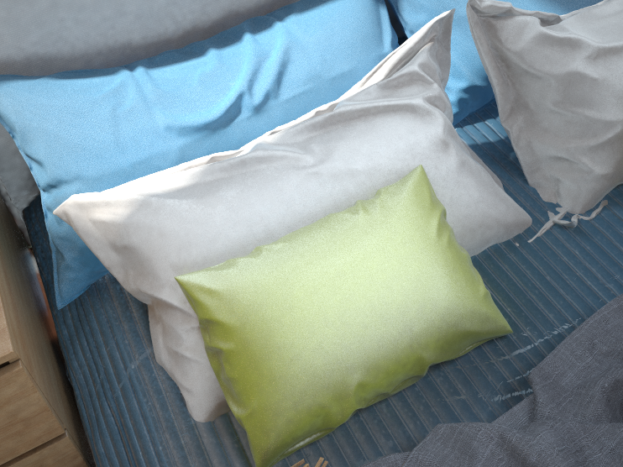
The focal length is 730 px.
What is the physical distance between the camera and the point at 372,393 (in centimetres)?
119

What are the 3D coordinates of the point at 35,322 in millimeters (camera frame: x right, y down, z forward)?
(-517, 163, 1437)

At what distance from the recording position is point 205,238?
1245 mm

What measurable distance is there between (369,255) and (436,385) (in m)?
0.25

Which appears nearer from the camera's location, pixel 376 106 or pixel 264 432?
pixel 264 432

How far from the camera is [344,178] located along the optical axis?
1.29 meters

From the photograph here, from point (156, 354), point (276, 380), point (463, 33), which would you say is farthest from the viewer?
point (463, 33)

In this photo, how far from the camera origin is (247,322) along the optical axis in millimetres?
1164

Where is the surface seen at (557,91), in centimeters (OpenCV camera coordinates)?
(48, -28, 141)

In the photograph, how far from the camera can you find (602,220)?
144 cm

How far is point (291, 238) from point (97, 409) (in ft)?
1.54

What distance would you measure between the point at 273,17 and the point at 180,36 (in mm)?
208

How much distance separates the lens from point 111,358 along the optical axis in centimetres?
137

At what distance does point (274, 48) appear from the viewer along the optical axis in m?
1.45

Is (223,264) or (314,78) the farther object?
(314,78)

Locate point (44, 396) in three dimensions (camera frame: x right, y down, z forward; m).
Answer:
(-0.42, 0.25, 1.23)

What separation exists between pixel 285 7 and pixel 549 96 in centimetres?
60

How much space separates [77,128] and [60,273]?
10.8 inches

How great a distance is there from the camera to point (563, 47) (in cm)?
139

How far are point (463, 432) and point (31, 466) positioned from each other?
0.73 metres

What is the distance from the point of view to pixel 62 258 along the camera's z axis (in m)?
1.40

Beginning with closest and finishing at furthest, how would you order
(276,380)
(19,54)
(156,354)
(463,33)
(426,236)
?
(276,380), (426,236), (156,354), (19,54), (463,33)

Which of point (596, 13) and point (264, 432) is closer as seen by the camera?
point (264, 432)
